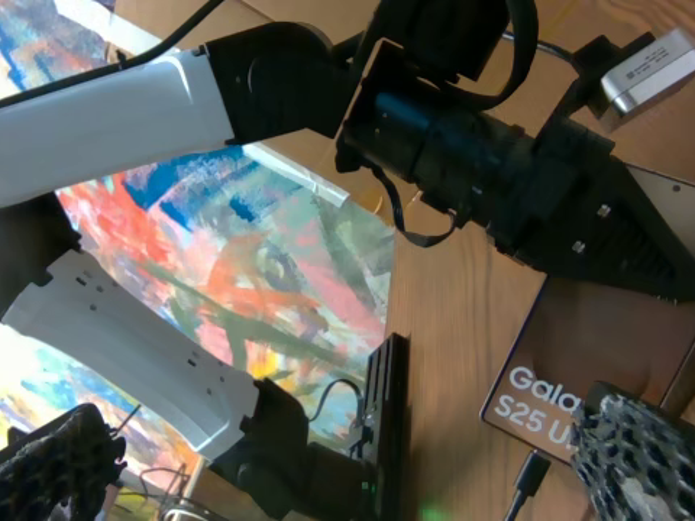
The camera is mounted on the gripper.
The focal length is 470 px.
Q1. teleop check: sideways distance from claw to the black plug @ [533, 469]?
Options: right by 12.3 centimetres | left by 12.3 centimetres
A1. right by 12.3 centimetres

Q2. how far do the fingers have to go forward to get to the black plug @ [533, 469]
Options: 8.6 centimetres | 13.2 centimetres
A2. 13.2 centimetres

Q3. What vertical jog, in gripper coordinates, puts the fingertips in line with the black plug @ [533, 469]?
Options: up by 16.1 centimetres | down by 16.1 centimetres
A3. down by 16.1 centimetres

